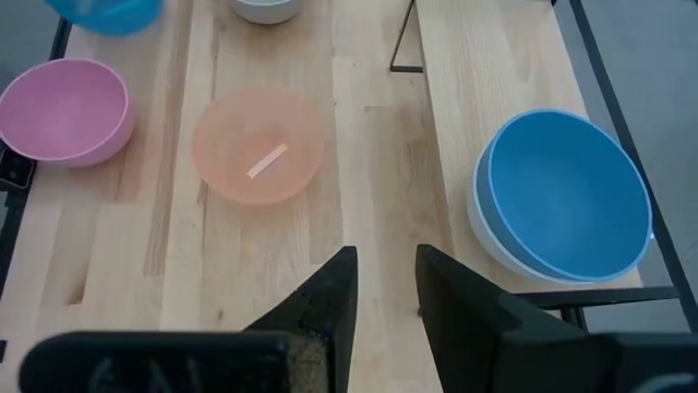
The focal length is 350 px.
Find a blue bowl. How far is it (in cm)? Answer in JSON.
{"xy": [563, 197], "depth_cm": 34.3}
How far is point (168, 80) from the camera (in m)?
0.551
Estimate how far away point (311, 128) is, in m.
0.547
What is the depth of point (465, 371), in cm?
7.1
